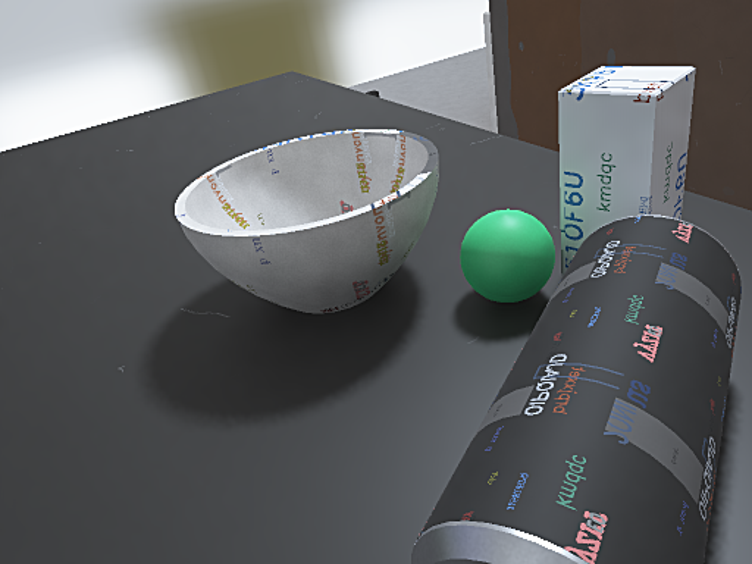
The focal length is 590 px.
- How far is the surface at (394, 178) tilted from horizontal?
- 66°
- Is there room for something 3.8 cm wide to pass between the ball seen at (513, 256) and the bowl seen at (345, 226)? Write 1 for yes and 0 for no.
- 0
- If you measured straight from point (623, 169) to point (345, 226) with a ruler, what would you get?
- 10.5 cm
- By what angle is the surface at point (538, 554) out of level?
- 45°
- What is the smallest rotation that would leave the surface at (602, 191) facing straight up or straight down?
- 90°
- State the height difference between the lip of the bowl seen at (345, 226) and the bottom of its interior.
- 5.2 cm
